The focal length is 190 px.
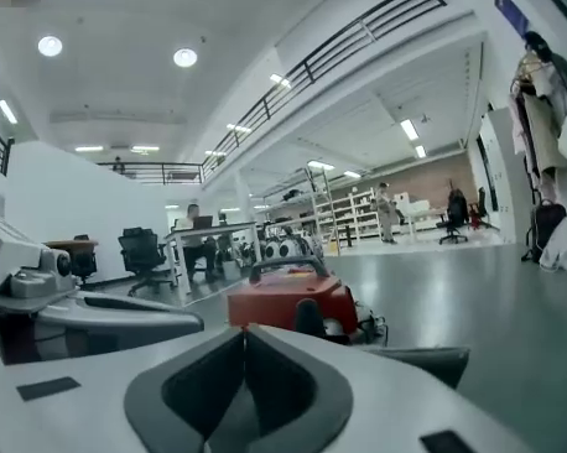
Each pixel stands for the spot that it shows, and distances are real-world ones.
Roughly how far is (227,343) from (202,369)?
0.86 inches

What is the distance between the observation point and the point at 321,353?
0.07 metres

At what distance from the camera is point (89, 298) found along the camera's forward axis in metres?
0.09

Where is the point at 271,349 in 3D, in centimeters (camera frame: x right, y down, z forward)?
(-0.4, 5.8, 7.9)

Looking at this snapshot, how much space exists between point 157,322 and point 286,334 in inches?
2.81

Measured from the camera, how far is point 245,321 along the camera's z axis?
243 mm

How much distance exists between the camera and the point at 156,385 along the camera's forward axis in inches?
1.53

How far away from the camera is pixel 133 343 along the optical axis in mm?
67

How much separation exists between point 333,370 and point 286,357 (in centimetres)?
2.2

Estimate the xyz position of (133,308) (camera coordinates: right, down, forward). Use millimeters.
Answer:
(-115, 65, 109)

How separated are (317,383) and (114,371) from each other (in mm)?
69

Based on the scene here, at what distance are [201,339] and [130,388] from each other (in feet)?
0.15

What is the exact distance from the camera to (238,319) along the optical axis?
246 millimetres

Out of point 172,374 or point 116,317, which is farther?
point 116,317

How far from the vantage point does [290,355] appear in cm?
7.1

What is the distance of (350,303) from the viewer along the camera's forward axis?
0.24m

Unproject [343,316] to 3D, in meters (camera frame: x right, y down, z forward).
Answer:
(0.082, 0.115, 0.232)

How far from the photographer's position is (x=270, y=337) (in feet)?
0.29

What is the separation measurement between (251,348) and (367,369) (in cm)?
6.2
